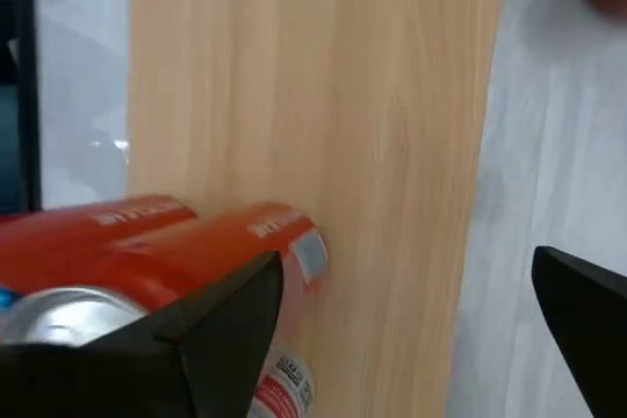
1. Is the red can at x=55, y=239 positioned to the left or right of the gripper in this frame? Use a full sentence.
Horizontally, the red can at x=55, y=239 is offset from the gripper to the left.
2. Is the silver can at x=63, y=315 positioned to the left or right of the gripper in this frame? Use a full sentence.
Horizontally, the silver can at x=63, y=315 is offset from the gripper to the left.
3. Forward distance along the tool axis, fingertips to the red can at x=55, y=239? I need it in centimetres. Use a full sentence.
The axial distance from the jaws to the red can at x=55, y=239 is 1 cm.
